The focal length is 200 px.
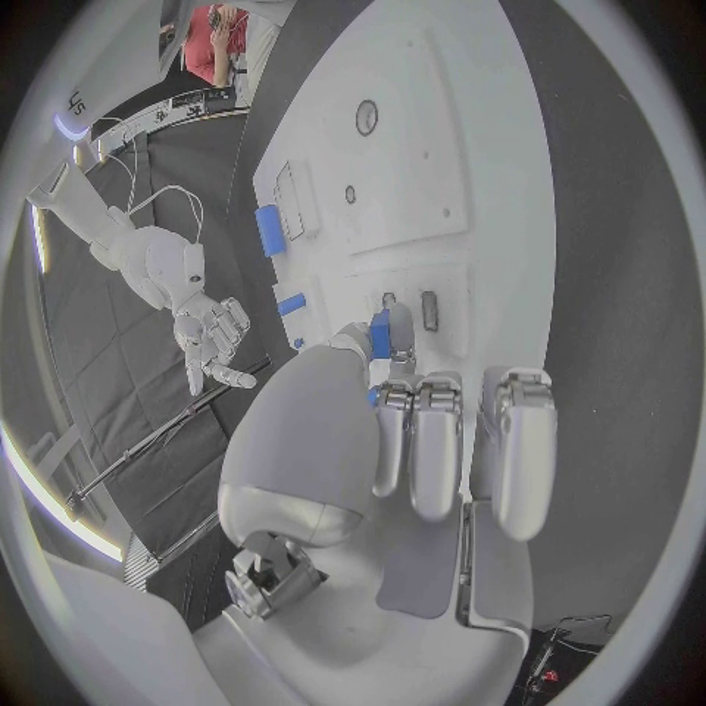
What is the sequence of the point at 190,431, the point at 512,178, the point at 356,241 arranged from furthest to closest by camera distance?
1. the point at 190,431
2. the point at 356,241
3. the point at 512,178

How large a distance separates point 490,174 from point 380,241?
84 mm

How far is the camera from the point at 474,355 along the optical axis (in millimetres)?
124

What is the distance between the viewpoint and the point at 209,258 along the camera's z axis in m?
0.791

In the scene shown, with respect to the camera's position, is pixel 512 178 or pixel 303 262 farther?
pixel 303 262

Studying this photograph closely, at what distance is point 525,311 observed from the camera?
0.284 feet

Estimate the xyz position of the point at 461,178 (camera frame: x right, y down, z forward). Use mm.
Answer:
(58, -76, 84)

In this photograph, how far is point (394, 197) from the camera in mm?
116

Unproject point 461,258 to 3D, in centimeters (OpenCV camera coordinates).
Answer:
(6.5, -4.7, 10.6)

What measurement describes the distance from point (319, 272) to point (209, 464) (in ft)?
4.225

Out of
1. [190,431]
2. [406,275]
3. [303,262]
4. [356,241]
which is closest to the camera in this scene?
[406,275]

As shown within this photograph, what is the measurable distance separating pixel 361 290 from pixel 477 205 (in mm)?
113

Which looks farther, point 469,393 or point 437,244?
point 469,393

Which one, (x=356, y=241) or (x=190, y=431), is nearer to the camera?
(x=356, y=241)

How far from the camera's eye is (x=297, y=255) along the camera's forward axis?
0.846 feet

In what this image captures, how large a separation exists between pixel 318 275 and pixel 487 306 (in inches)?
7.50

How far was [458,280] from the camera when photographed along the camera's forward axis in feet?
0.356

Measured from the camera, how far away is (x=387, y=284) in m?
0.152

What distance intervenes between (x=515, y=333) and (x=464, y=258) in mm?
48

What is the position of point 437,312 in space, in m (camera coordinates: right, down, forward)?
(0.056, -0.023, 0.127)

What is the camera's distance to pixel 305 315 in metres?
0.282

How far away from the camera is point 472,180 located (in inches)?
3.24

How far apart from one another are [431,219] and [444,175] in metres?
0.023
